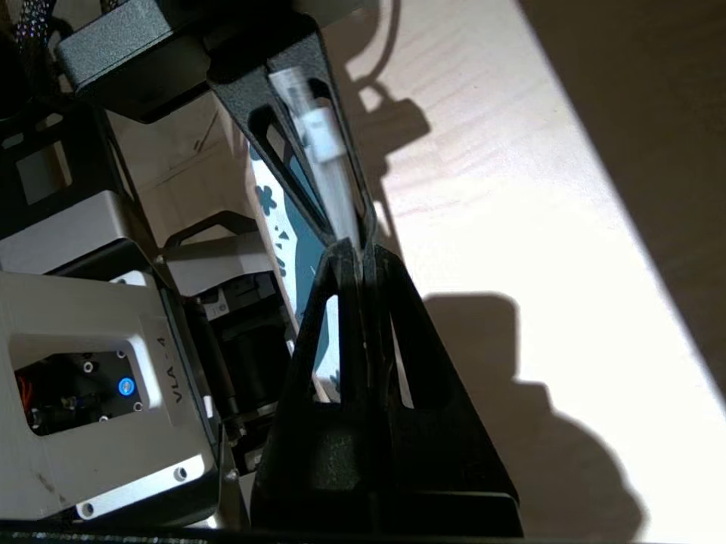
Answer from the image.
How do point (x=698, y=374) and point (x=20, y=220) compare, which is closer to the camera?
The closer one is point (x=698, y=374).
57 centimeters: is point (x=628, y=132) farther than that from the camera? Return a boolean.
false
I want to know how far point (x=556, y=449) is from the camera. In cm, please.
I'd estimate 27.4 centimeters.
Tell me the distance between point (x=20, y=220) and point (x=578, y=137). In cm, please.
48.6 centimeters or so.
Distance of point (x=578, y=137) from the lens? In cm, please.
Point (x=578, y=137) sits about 28.9 centimeters away.
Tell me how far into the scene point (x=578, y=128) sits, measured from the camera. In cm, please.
Around 28.9 centimeters.
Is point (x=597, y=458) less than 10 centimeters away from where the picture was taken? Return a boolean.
false
